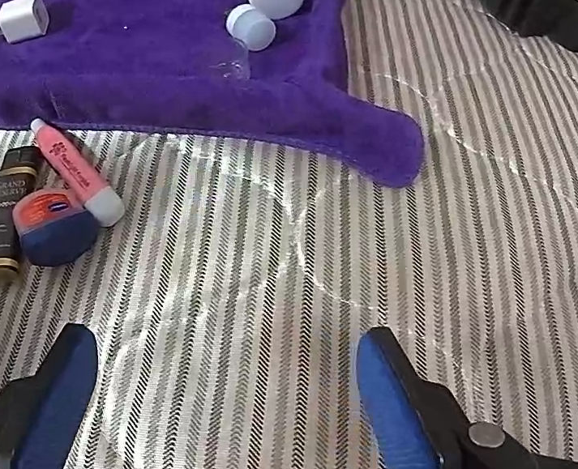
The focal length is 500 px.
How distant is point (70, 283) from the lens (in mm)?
215

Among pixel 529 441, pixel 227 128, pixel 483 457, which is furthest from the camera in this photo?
pixel 227 128

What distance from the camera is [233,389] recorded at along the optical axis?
0.625ft

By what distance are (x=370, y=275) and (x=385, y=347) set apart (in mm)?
107

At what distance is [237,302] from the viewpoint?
21.0 cm

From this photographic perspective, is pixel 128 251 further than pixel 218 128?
No

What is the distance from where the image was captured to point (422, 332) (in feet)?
0.660

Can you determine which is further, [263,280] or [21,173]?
[21,173]

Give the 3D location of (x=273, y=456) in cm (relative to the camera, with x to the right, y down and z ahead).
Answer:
(-0.4, 8.4, 17.6)

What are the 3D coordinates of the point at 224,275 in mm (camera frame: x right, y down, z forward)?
(-28, 18, 216)

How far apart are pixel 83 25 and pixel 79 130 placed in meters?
0.104

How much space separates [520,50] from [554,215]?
0.132 meters

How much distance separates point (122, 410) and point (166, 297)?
53mm

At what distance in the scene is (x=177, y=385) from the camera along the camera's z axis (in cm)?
19.1

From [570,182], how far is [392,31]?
0.148 m

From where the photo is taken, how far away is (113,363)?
195mm

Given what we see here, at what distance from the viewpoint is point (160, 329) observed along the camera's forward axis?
20.3 cm

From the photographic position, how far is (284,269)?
21.7 centimetres

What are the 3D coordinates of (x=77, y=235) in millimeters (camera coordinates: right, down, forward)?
(-96, 1, 214)

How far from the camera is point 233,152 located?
9.80 inches

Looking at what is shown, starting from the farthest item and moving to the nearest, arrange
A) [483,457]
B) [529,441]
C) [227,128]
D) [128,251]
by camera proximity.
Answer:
[227,128]
[128,251]
[529,441]
[483,457]

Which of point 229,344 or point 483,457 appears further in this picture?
point 229,344

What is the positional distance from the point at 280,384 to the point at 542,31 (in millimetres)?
291
